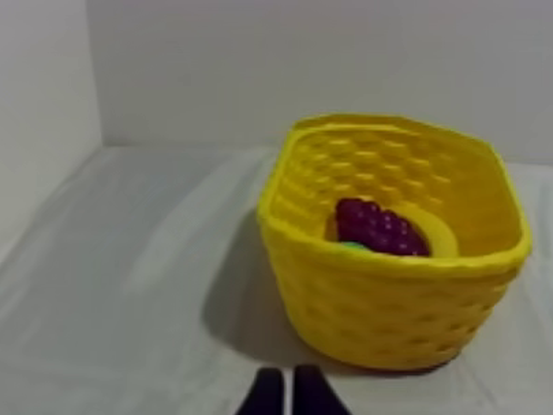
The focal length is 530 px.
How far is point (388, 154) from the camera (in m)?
0.487
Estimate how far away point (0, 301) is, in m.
0.449
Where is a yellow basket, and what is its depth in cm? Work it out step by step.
Location: (388, 310)
Endpoints: (259, 200), (507, 282)
Apparent span = √((507 − 259)² + (282 − 200)²) = 261 px
Physical span ≈ 16.8 cm
Distance = focal length × physical span ÷ apparent span = 530 × 16.8 ÷ 261 = 34.1 cm
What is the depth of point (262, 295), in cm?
43.9
